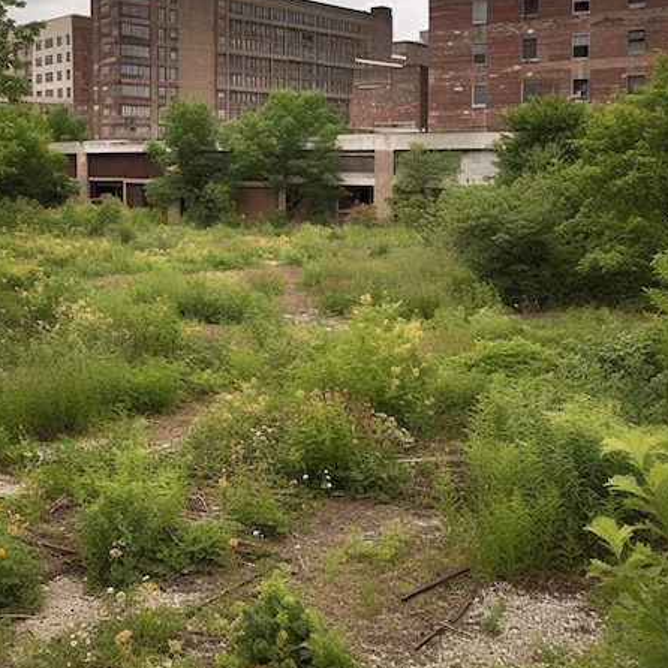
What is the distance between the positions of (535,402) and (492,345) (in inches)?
138

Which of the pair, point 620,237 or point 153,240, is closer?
point 620,237

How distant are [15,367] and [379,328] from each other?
19.8 feet

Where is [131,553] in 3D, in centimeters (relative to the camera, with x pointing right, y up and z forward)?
(-181, -195, 828)

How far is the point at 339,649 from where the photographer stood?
6.57 meters

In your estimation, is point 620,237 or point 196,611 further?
point 620,237

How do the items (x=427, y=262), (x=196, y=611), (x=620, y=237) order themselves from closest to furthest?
(x=196, y=611)
(x=620, y=237)
(x=427, y=262)

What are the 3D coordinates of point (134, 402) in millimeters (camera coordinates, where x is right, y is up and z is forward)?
(-2903, -989, 13494)

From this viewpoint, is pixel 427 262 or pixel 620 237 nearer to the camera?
pixel 620 237

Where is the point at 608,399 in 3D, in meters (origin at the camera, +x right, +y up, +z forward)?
(3.27, -0.78, 11.32)

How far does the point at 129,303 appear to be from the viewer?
65.3ft

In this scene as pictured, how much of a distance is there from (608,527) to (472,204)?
21579 mm

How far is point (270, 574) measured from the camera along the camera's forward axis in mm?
8330

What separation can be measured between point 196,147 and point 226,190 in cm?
331

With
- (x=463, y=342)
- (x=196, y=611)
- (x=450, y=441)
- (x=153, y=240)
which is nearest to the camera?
(x=196, y=611)

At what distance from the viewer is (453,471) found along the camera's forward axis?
1072cm

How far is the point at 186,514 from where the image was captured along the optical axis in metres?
9.45

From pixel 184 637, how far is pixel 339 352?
620 cm

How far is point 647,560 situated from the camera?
3.07m

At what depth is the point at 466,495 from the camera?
9.90 m

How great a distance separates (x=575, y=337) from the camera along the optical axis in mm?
16692

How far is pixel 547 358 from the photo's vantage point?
13952 millimetres

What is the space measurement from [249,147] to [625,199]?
96.5 feet
